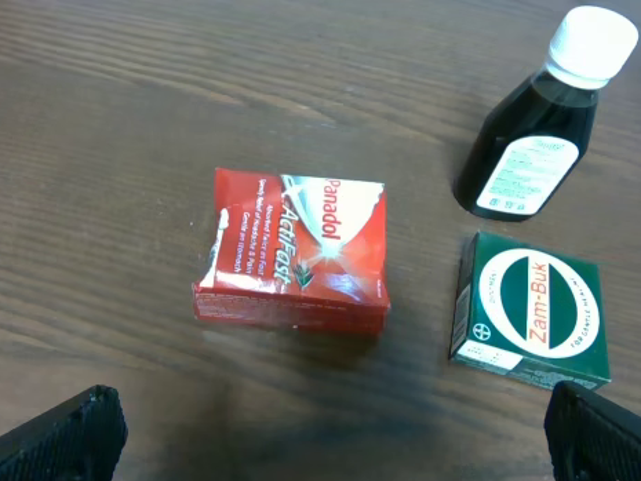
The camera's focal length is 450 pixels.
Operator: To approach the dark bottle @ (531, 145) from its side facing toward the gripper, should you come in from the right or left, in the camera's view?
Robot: left
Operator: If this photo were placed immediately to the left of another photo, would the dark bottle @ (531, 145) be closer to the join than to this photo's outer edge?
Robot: yes
